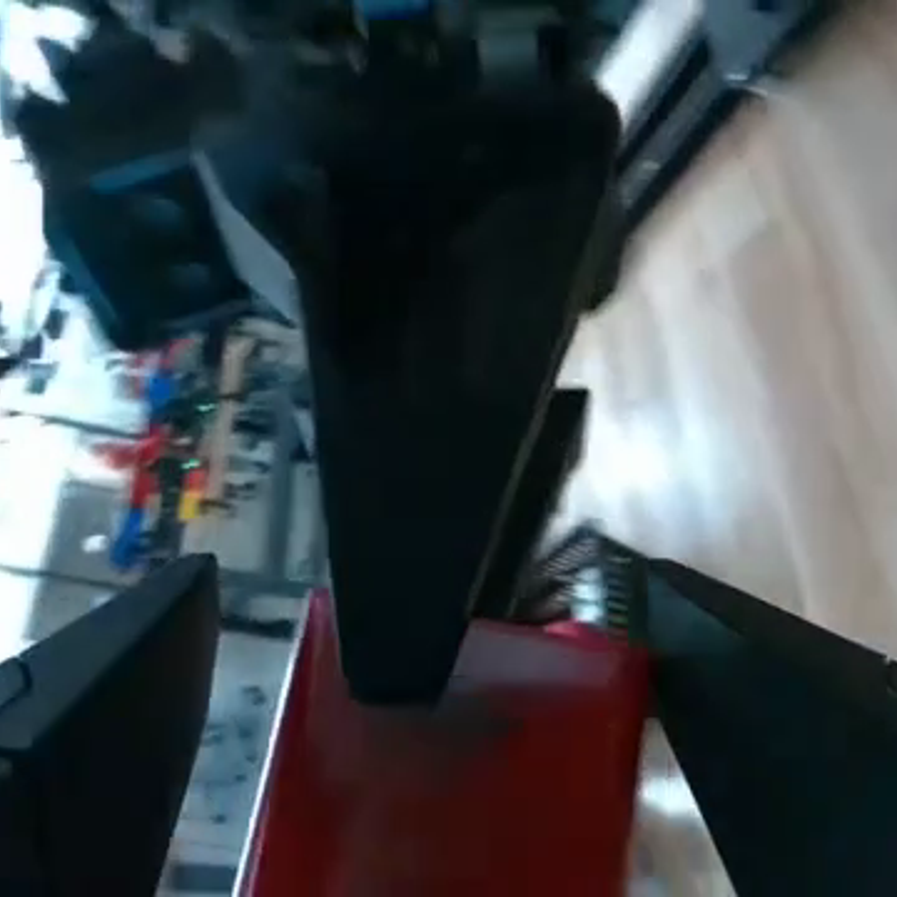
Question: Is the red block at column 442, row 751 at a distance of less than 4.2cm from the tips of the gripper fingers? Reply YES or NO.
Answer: YES.

